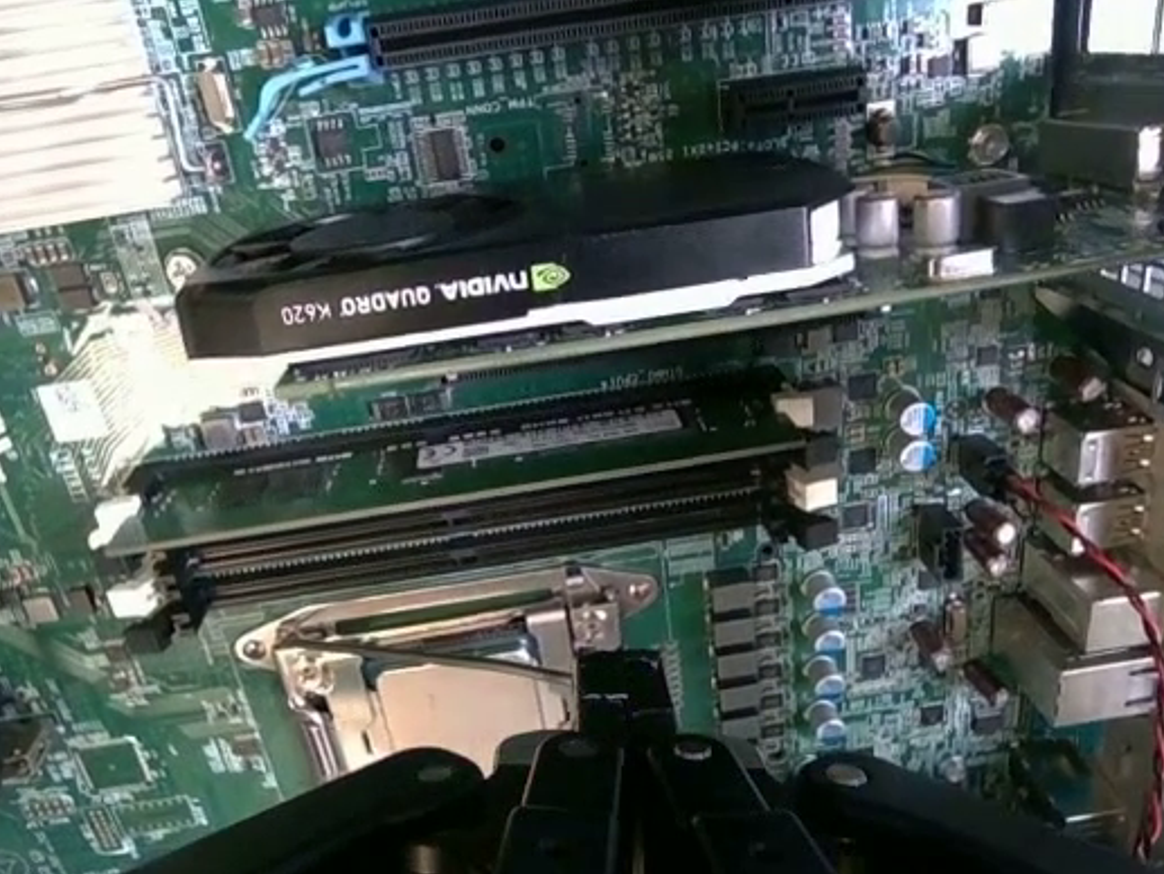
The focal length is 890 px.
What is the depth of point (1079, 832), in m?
0.23
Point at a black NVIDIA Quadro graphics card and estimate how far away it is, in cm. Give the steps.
Location: (606, 248)
Opposite edges: (175, 299), (839, 220)
Apparent span = √((839 − 175)² + (299 − 220)²) = 669 px
Physical span ≈ 8.6 cm
Distance from the camera = focal length × physical span / apparent span = 890 × 8.6 / 669 = 11.4 cm
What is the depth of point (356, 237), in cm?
12.8
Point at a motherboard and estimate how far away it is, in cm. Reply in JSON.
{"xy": [106, 73], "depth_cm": 15.4}
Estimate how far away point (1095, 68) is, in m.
0.17
